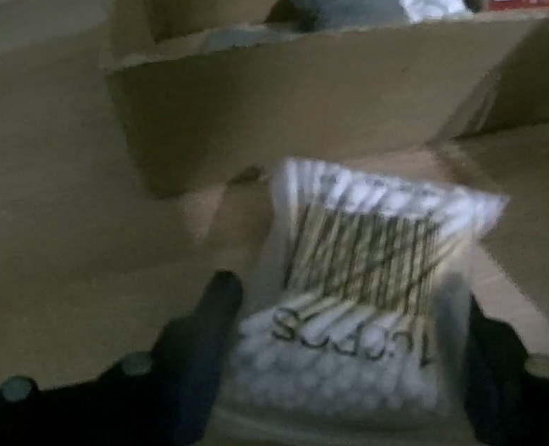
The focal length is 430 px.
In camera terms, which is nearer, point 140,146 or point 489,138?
point 140,146

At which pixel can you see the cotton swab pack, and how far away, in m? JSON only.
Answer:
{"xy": [375, 277], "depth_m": 0.101}

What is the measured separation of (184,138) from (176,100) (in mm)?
18

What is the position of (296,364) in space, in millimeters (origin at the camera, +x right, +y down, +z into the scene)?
(4, 32, 94)

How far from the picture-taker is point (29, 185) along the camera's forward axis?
176 millimetres

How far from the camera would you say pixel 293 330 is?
0.316 ft

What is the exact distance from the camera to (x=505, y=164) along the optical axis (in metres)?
0.170

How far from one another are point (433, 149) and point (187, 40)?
143mm

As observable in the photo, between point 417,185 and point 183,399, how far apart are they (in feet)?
0.269

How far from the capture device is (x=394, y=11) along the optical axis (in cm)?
16.5

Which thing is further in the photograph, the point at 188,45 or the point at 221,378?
the point at 188,45

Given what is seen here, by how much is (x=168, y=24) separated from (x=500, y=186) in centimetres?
18.7

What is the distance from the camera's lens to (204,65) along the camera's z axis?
0.116 metres

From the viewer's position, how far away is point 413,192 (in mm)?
113

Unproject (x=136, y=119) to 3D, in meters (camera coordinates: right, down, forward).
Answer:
(-0.044, -0.031, 0.128)

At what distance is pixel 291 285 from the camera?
102mm

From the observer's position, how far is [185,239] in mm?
159

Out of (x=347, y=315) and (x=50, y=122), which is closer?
(x=347, y=315)
